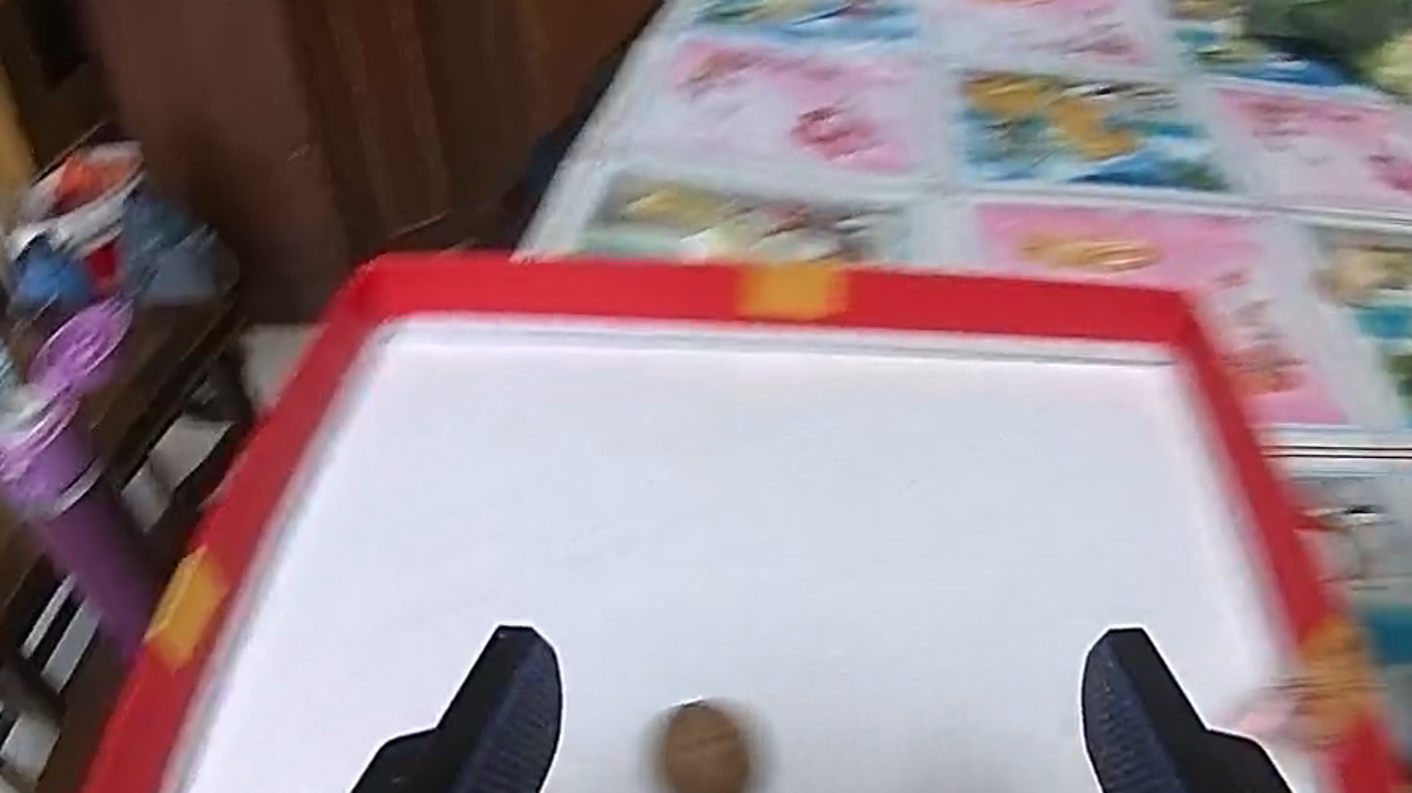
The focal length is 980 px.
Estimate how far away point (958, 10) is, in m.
0.559
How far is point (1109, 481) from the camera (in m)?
0.257
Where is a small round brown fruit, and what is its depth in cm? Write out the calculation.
Pixel: (704, 749)
Endpoints: (656, 761), (755, 761)
Apparent span = 755 - 656 = 99 px
Actual span: about 1.8 cm
Distance = focal length * actual span / apparent span = 980 * 1.8 / 99 = 17.8 cm
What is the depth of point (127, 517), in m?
0.444
